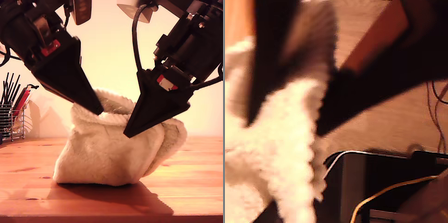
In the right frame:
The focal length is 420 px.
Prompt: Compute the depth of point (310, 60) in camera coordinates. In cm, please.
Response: About 15.4 centimeters

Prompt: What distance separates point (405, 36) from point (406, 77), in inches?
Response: About 0.5 inches

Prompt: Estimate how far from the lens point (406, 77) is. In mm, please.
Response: About 136 millimeters

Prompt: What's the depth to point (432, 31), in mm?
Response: About 120 millimeters

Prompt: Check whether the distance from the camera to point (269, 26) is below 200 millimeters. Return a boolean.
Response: True

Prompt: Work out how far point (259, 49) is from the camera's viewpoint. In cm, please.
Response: About 14.2 centimeters

